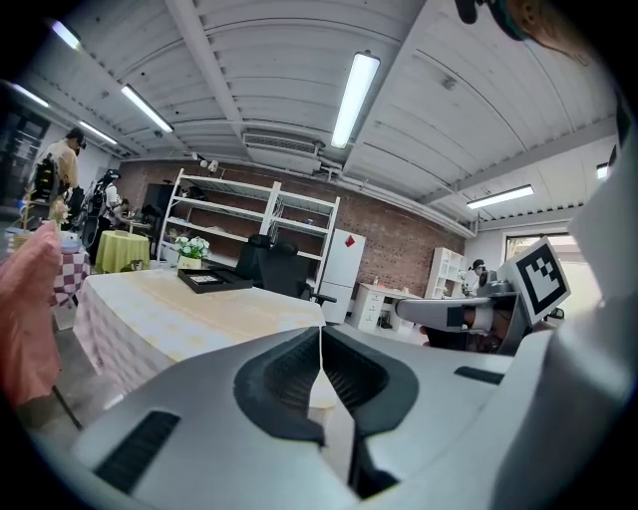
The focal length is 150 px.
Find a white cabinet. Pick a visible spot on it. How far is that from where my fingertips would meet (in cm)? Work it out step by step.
Where the fingertips would meet: at (328, 323), depth: about 11.0 cm
White cabinet: at (342, 268), depth: about 229.1 cm
Ahead = object depth - fingertip depth = 229.1 - 11.0 = 218.1 cm
Right of the fingertips: about 35.9 cm
Down from the fingertips: about 17.0 cm
Total distance = sqrt(ahead^2 + right^2 + down^2) = sqrt(218.1^2 + 35.9^2 + 17.0^2) = 221.7 cm
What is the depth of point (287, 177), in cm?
280.2
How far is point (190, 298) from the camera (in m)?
0.42
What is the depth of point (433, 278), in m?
2.88
